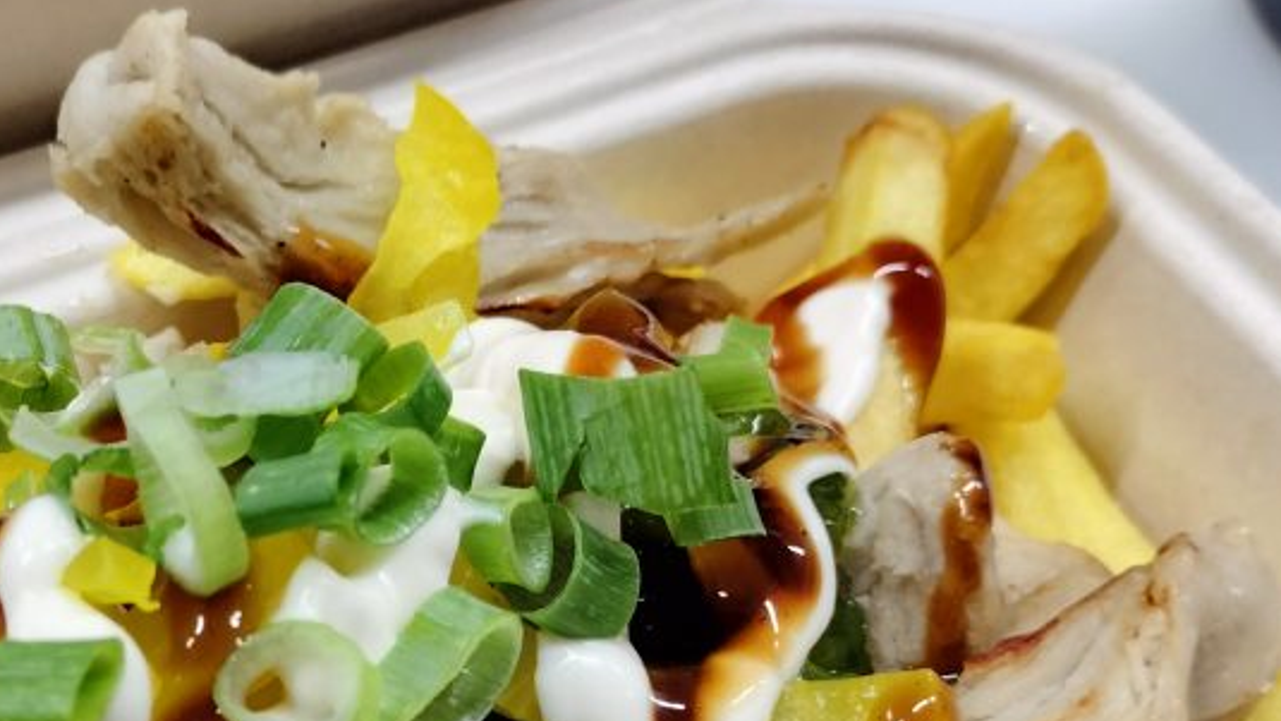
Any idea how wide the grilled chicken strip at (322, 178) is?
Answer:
2.0 centimeters
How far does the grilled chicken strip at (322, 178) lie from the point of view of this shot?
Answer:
31.0 centimeters
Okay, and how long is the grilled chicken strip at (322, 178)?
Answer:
8.0 centimeters
